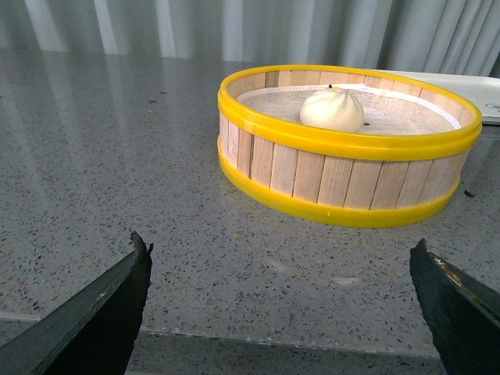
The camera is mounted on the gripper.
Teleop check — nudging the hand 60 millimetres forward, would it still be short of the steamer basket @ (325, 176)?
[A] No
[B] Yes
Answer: [B] Yes
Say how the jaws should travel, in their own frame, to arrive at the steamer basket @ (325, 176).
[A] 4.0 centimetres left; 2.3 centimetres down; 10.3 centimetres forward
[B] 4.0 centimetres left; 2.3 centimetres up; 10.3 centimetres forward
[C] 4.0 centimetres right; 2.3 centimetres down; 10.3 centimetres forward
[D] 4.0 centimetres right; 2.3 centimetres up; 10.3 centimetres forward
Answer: [C] 4.0 centimetres right; 2.3 centimetres down; 10.3 centimetres forward
